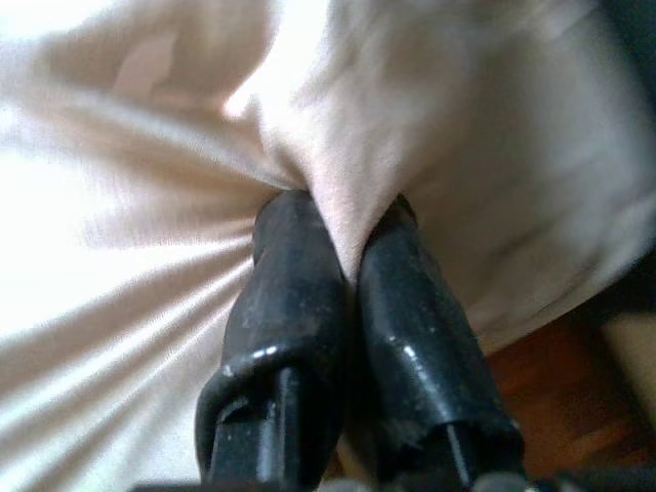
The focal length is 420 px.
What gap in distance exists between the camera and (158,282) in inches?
3.67

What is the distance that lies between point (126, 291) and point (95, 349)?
0.048 ft

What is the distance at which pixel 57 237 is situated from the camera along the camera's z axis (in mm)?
91

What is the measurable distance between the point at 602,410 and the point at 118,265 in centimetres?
111.6

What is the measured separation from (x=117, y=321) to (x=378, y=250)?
0.065 meters

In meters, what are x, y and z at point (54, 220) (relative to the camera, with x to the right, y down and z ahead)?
(-0.060, -0.004, 0.091)

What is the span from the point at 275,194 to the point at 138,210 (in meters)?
0.031

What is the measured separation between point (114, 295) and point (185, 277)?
0.051ft

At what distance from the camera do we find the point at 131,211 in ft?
0.293

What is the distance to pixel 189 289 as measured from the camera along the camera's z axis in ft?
0.312

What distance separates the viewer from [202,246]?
0.307 feet

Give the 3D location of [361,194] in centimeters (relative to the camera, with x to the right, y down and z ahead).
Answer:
(0.5, -0.7, 6.4)

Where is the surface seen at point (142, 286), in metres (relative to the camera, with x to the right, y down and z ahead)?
(-0.041, 0.010, 0.092)

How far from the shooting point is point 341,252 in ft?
0.204

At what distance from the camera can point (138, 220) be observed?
9.0 centimetres

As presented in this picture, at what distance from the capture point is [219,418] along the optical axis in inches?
2.47

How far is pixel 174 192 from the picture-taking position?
90 millimetres
